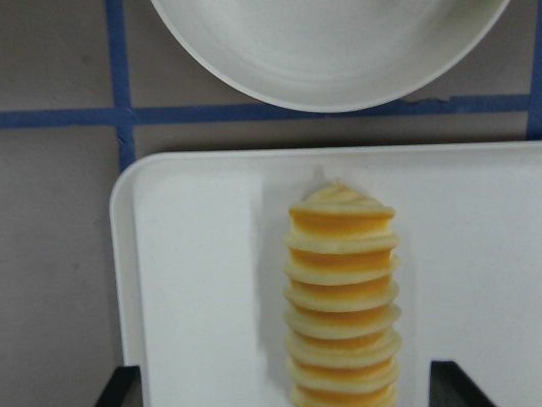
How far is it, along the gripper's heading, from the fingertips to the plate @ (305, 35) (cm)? 11.3
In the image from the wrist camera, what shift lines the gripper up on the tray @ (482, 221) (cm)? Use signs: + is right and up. [13.0, 3.2]
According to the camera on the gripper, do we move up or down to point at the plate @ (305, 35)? up
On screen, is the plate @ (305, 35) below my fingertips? no
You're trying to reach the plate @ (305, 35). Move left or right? right
